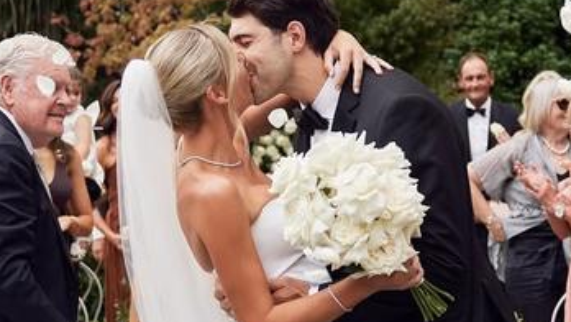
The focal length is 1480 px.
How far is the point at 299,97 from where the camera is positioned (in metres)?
3.99

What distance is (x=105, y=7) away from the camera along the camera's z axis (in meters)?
15.1

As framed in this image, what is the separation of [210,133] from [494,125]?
5.16m

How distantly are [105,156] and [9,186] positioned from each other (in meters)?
4.72

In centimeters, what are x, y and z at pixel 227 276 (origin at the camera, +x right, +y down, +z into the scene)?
(-15, 30, 381)

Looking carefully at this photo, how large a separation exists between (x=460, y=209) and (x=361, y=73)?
0.44 m

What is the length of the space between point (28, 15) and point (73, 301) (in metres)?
12.5

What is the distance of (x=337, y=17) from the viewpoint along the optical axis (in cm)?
400

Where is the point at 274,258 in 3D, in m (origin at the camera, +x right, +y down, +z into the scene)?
(-0.03, 0.26, 3.89)

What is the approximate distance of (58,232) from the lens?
16.4 ft

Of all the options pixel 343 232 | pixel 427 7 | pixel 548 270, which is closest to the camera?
pixel 343 232

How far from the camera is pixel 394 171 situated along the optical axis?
355cm

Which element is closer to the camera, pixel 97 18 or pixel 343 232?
pixel 343 232

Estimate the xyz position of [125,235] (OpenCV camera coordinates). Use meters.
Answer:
(-0.49, 0.23, 4.56)

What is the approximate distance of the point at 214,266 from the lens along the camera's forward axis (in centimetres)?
388

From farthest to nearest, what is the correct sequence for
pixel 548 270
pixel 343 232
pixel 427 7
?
1. pixel 427 7
2. pixel 548 270
3. pixel 343 232

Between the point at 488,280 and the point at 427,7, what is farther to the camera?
the point at 427,7

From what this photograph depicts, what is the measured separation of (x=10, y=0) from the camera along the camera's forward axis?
56.4ft

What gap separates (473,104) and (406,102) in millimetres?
6492

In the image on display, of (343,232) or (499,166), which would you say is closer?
(343,232)

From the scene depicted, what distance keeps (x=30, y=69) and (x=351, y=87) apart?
1.55 metres

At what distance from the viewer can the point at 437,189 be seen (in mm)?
3786

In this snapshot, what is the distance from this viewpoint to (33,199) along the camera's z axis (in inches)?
192
